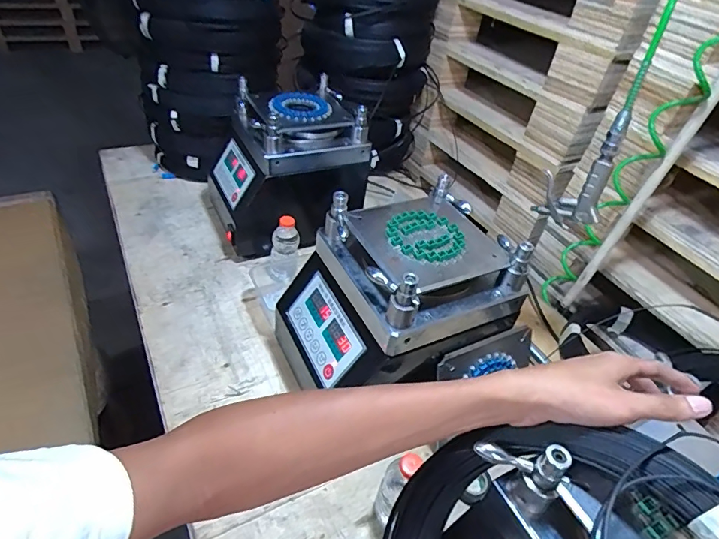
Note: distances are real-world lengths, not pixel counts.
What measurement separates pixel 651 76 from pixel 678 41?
0.191 feet

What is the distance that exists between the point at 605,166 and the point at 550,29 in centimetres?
49.2

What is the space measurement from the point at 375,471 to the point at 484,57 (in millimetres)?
1022

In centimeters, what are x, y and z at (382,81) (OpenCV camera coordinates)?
(5.6, -45.7, 108.1)

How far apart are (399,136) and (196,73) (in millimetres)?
527

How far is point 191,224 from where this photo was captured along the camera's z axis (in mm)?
992

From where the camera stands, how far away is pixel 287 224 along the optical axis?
0.815 m

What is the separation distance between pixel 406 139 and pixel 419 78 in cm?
15.9

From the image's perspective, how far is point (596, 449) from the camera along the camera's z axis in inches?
13.47

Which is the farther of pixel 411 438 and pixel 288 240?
pixel 288 240

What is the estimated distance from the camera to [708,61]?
2.269 ft

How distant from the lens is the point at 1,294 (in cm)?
91.6

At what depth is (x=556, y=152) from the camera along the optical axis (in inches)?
38.07

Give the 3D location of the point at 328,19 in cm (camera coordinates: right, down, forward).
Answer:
(-7.7, -62.2, 110.5)

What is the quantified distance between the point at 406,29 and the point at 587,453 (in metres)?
1.049

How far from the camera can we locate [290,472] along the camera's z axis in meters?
0.325

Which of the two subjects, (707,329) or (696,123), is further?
(707,329)

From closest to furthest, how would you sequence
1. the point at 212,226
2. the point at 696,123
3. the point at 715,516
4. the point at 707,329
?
the point at 715,516 < the point at 696,123 < the point at 707,329 < the point at 212,226

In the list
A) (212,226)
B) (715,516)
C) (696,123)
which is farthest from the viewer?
(212,226)

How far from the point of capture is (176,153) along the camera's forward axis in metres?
1.094

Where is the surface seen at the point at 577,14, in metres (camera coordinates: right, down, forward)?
(0.425, -0.497, 0.867)

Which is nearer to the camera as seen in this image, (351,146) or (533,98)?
(351,146)

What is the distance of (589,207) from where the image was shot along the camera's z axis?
2.049 feet
